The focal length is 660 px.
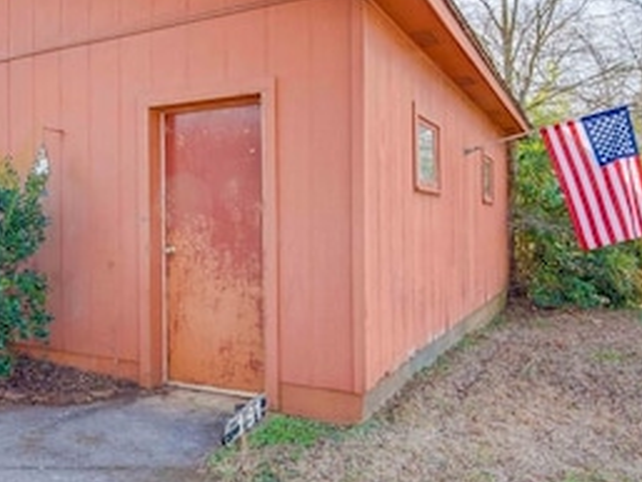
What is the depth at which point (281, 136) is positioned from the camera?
174 inches

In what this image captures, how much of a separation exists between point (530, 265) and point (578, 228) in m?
5.27

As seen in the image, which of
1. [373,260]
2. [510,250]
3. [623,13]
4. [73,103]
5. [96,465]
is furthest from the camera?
[623,13]

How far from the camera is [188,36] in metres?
4.72

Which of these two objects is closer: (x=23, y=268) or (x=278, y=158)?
(x=278, y=158)

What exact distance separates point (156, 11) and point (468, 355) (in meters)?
4.46

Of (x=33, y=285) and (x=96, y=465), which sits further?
(x=33, y=285)

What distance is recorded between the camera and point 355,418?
427 cm

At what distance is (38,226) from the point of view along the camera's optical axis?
489cm

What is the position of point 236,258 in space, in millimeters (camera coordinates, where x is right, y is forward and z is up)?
(-635, 4701, -121)

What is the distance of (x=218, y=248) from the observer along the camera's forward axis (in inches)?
188

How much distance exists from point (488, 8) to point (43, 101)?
36.2 feet

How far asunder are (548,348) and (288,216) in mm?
4281

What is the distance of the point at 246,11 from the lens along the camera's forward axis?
14.8 ft

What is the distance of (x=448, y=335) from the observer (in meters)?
7.07

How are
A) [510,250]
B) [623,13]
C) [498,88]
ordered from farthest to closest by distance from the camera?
[623,13], [510,250], [498,88]

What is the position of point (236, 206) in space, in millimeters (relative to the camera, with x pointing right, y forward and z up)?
(-635, 4698, 253)

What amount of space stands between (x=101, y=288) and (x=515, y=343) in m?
4.79

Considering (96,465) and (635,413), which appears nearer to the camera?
(96,465)

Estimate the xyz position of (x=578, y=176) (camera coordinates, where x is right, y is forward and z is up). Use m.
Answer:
(2.19, 6.30, 0.58)

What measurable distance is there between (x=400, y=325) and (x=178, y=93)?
2.40 metres

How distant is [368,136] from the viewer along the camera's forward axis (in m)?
4.31

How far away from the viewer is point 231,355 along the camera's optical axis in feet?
15.6
